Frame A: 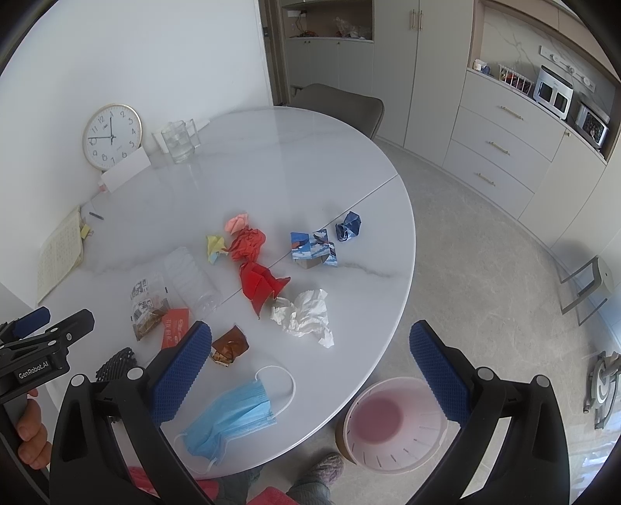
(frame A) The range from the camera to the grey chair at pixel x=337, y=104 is 73.6 centimetres.
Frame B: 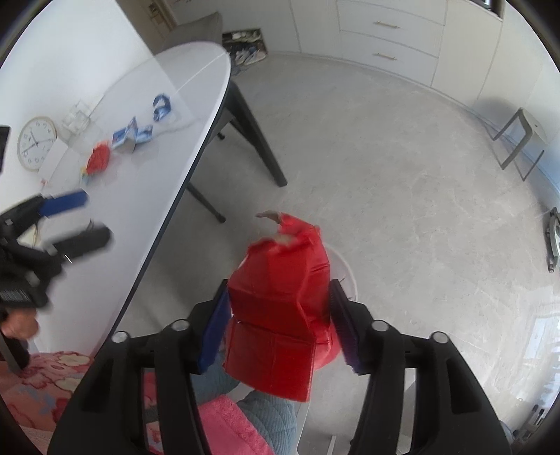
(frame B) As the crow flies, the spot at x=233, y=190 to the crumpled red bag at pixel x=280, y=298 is 109.7 centimetres.
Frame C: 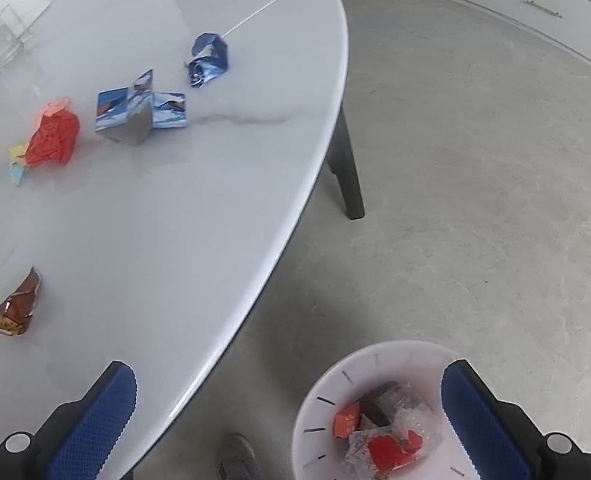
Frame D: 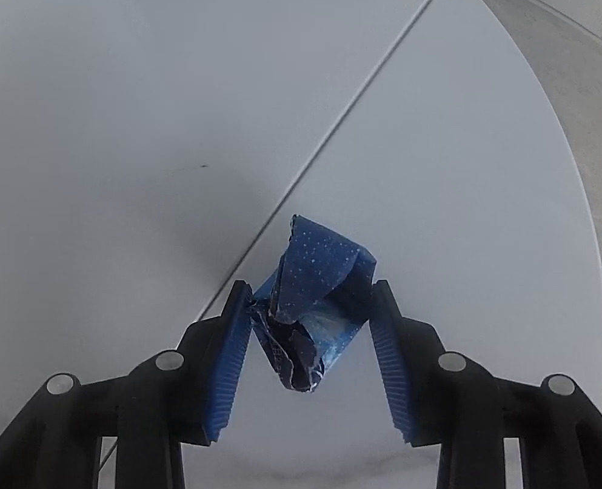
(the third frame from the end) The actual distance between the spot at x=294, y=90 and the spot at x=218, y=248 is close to 122.6 centimetres.
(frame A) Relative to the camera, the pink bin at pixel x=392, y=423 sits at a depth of 54.5 centimetres.
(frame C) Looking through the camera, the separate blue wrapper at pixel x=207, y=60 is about 31.9 centimetres away.
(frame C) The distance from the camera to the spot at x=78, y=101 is 37.9 centimetres.
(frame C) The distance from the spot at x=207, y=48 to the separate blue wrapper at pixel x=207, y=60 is 1.3 centimetres.
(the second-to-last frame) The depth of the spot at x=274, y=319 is 97.5 centimetres.
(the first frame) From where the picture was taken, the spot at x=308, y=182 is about 53.0 centimetres away.
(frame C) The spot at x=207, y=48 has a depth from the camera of 30.9 centimetres.
